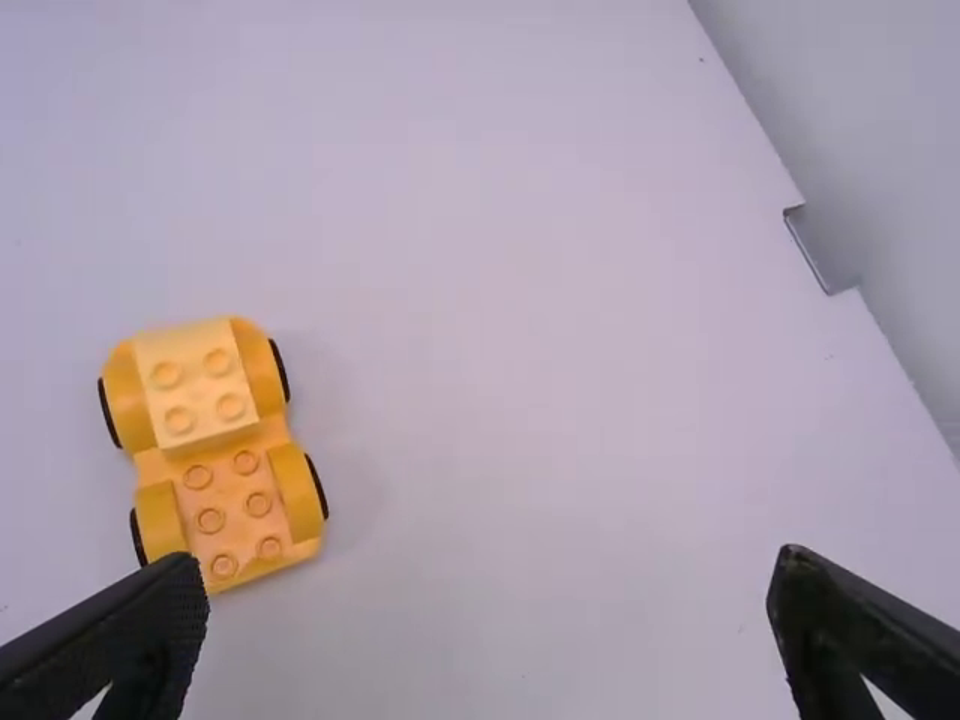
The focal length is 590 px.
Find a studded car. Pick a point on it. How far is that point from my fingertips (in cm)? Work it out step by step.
Where the fingertips would meet: at (486, 582), depth: about 9.5 cm
Studded car: at (213, 450), depth: about 20.4 cm
Forward = object depth - fingertip depth = 20.4 - 9.5 = 10.9 cm
Right of the fingertips: about -9.4 cm
Down from the fingertips: about -0.6 cm
Total distance = sqrt(forward^2 + right^2 + down^2) = sqrt(10.9^2 + (-9.4)^2 + (-0.6)^2) = 14.4 cm
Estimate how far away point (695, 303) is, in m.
0.334
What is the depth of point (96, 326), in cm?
22.6
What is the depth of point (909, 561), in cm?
32.3
